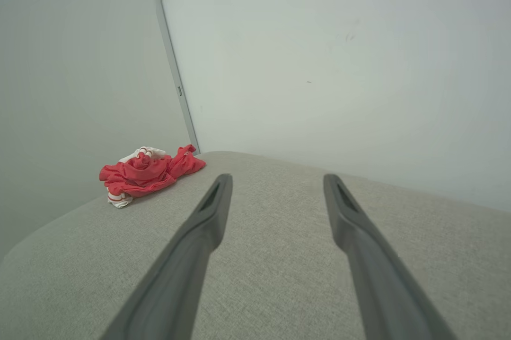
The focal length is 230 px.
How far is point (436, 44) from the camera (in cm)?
41.7
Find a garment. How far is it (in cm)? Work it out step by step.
Location: (138, 176)
Edge pixels: (141, 148), (160, 189)
Span in pixels = sqrt((160 - 141)^2 + (189 - 148)^2) = 45 px
Physical span: about 8.5 cm
Distance from the camera = focal length * physical span / span in pixels = 230 * 8.5 / 45 = 43.4 cm
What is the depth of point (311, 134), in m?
0.66
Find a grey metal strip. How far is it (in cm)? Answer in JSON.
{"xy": [164, 34], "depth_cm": 88.4}
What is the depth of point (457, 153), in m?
0.46
